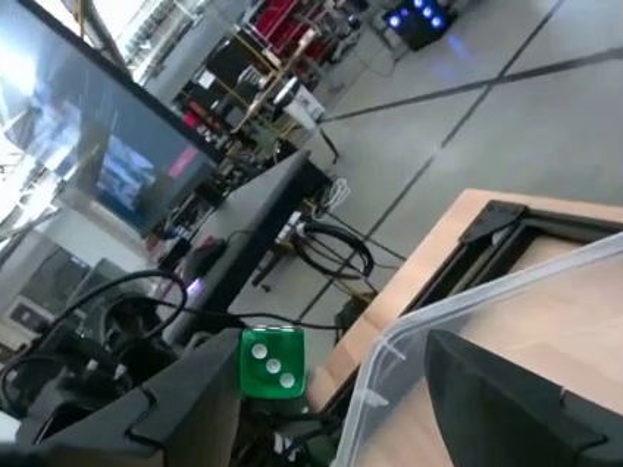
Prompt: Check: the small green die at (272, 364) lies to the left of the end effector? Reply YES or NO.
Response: YES

